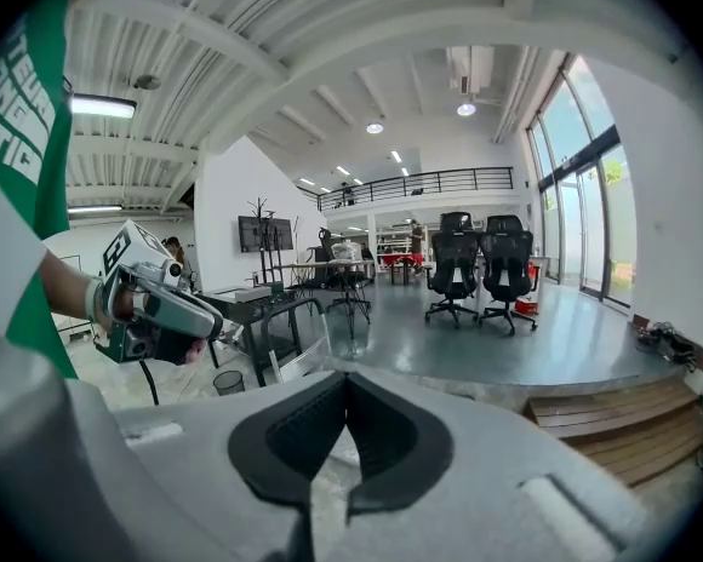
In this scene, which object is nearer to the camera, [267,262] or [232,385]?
[232,385]

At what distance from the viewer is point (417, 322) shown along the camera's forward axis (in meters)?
2.014

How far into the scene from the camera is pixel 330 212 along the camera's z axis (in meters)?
7.416

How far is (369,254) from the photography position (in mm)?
4717

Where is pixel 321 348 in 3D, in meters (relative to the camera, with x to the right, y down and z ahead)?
(-0.207, 0.473, 1.228)

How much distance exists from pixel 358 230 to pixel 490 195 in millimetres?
5125

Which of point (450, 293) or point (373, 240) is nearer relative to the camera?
point (450, 293)

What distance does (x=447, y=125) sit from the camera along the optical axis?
16.108 feet

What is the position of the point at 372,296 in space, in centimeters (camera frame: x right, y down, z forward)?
(39.7, 28.5, 339.5)

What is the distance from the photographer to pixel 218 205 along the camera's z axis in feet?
8.556

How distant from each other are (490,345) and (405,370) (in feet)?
2.751

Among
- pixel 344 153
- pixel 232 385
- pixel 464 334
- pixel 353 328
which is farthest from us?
pixel 344 153

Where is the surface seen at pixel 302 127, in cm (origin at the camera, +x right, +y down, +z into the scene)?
(-180.4, -574.6, 556.5)

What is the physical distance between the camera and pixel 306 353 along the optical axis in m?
1.079

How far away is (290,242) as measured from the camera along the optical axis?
397.6 centimetres

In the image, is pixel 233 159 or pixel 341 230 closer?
pixel 233 159

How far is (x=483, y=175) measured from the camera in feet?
16.402

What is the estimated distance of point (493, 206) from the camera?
16.636ft

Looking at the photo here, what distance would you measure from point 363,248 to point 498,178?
529.6 cm

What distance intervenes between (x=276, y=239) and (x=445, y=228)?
3.089 meters

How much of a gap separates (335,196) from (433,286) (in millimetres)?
6948

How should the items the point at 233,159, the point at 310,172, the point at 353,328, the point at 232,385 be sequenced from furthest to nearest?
the point at 310,172, the point at 233,159, the point at 353,328, the point at 232,385

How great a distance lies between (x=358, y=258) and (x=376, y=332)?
8.382ft
